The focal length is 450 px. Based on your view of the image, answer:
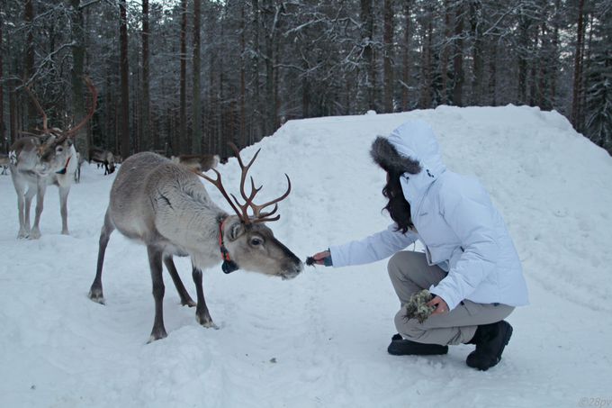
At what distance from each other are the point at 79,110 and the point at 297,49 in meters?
10.8

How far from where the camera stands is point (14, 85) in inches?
1036

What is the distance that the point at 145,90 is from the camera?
1823 cm

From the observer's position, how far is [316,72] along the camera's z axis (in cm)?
2228

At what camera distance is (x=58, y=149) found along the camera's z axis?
23.8 feet

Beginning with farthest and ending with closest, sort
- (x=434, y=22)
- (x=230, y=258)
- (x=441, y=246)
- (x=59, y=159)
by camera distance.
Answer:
(x=434, y=22), (x=59, y=159), (x=230, y=258), (x=441, y=246)

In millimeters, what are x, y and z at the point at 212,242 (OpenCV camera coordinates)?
(-823, 342, 3955)

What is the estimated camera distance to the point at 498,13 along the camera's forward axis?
16.6 m

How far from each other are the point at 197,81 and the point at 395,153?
1520 centimetres

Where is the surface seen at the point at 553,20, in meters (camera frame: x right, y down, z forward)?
(12.80, -9.51, 23.20)

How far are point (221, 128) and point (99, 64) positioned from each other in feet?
33.7

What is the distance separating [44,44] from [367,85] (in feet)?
51.2

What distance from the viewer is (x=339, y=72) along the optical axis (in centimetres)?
1886

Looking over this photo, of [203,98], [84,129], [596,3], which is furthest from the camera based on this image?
[203,98]

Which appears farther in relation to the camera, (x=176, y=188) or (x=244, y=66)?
(x=244, y=66)

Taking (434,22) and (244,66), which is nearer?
(244,66)

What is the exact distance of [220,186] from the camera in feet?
12.8

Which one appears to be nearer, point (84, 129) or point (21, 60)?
point (84, 129)

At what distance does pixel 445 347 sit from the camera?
335 cm

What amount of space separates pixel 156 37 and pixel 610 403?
2307cm

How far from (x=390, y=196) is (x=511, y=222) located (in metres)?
4.36

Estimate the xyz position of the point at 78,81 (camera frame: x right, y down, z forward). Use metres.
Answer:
(-7.29, -3.93, 14.37)

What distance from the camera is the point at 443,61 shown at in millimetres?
26641
